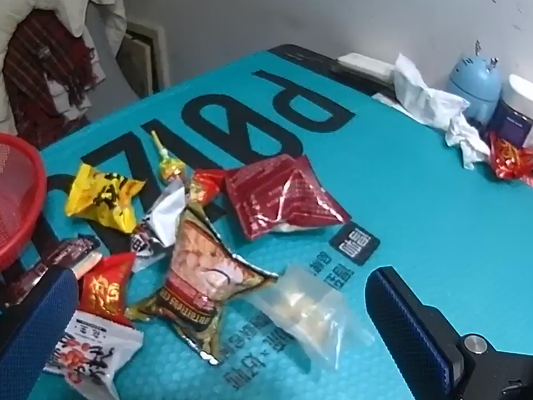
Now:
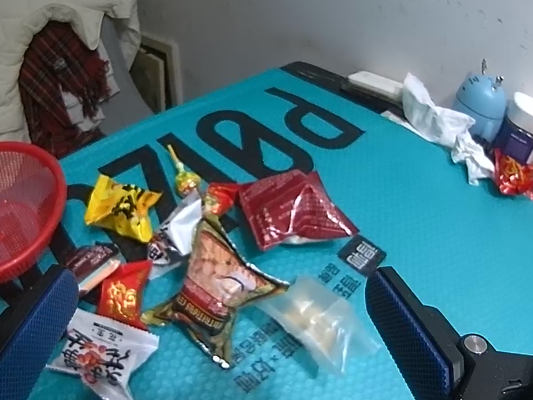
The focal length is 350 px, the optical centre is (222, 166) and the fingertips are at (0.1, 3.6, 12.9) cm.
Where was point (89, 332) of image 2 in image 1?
[72, 329]
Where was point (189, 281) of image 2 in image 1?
[172, 274]
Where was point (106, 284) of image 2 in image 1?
[88, 279]
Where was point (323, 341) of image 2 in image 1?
[315, 335]
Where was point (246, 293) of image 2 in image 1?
[233, 286]
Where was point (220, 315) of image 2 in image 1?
[206, 309]
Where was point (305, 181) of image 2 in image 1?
[294, 166]
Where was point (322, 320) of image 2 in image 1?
[314, 312]
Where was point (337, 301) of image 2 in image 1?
[330, 292]
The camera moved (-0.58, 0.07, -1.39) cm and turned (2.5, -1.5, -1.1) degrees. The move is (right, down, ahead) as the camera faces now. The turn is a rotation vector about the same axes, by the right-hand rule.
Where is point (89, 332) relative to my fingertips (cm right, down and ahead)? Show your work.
In image 1: (72, 329)
Lens distortion: too large to triangulate
Estimated depth: about 22.8 cm
Right of the camera: about -10.0 cm
Down from the camera: about 12.4 cm
From the fingertips = (right, down, depth) - fingertips = (-10.0, 12.4, 22.8) - (0.1, 3.6, 12.9) = (-10.1, 8.8, 9.9) cm
Between the fingers? no
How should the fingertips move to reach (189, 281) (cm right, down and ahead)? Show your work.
In image 1: (172, 274)
Lens distortion: small
Corrected for the turn = (172, 274) rotated by (-2.5, 1.5, 1.1) degrees = (178, 290)
Shift in x = 178 - 189 = -11 px
Pixels from centre = 178 - 222 = -44 px
Depth = (focal length * move right - pixels from centre * move ahead) / shift = (350 * (-0.58) - (-44) * (-1.39)) / (-11) = (-203 - 61.16) / (-11) = -264.16 / (-11) = 24.0 cm
Right of the camera: about -2.4 cm
Down from the camera: about 8.2 cm
From the fingertips = (right, down, depth) - fingertips = (-2.4, 8.2, 24.0) - (0.1, 3.6, 12.9) = (-2.5, 4.6, 11.1) cm
Between the fingers? no
